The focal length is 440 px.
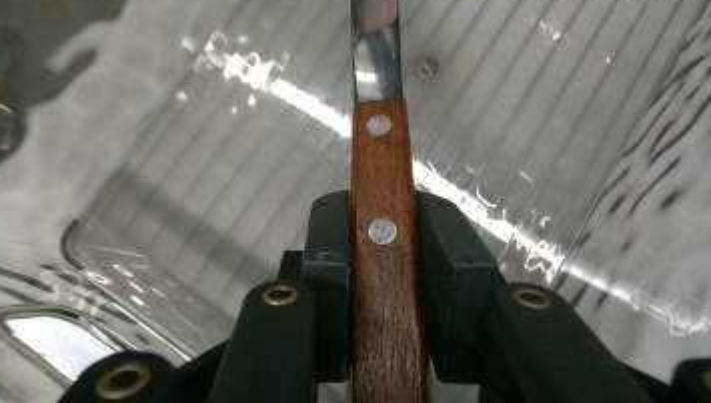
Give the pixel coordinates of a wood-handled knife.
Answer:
[383,245]

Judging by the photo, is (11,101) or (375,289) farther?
(11,101)

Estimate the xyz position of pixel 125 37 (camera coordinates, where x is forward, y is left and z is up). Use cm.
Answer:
(16.3, 8.9, 6.4)

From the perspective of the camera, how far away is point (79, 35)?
0.527 feet

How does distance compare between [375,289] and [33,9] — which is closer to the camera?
[375,289]

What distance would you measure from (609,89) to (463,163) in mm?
60

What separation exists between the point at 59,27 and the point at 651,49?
8.66 inches

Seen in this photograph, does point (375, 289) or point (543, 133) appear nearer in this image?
point (375, 289)

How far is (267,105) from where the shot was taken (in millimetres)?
158

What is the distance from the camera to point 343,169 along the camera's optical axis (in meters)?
0.154

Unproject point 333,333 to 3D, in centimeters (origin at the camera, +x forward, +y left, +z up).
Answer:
(7.4, 0.4, -2.2)

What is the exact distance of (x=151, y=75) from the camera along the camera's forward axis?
16.0cm

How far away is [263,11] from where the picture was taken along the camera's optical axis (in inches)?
6.46

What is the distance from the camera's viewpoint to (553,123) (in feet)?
0.513

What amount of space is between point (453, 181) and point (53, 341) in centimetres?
14.8

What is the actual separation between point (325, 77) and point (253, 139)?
0.035 metres

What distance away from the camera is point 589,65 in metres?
0.160

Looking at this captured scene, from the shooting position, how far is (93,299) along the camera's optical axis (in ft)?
0.480
